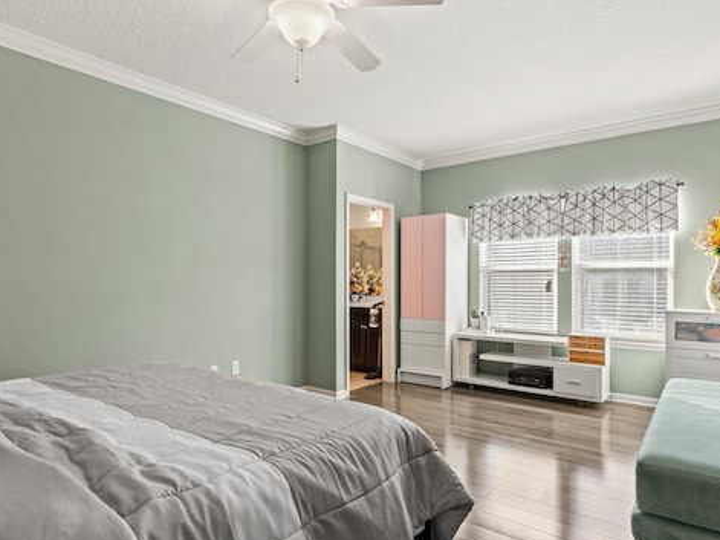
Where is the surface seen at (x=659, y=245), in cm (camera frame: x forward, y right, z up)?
(444, 293, 24)

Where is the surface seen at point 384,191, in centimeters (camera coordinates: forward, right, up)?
(551, 30, 94)

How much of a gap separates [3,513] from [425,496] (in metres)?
1.33

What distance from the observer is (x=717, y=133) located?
4.15 m

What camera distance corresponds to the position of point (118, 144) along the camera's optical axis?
3.55 meters

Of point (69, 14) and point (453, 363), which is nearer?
point (69, 14)

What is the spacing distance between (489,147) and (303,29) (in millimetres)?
3653

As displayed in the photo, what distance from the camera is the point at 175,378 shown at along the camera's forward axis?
241 centimetres

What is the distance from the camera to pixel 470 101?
4.08 meters

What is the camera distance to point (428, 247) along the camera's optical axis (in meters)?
5.39

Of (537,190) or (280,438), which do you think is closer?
(280,438)

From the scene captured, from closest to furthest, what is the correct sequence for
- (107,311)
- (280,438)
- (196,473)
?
(196,473)
(280,438)
(107,311)

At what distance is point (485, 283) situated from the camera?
18.3 ft

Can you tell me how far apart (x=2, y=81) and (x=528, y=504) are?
4124mm

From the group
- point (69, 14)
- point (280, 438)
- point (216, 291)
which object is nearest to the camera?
point (280, 438)

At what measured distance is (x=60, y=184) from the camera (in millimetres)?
3220

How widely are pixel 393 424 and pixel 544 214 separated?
394cm

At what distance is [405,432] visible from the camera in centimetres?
180

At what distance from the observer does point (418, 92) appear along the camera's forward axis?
3890 millimetres

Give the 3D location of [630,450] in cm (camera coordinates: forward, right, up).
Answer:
(328, 197, -131)

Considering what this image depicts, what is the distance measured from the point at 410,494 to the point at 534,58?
9.94 ft

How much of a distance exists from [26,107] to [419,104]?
3001 millimetres
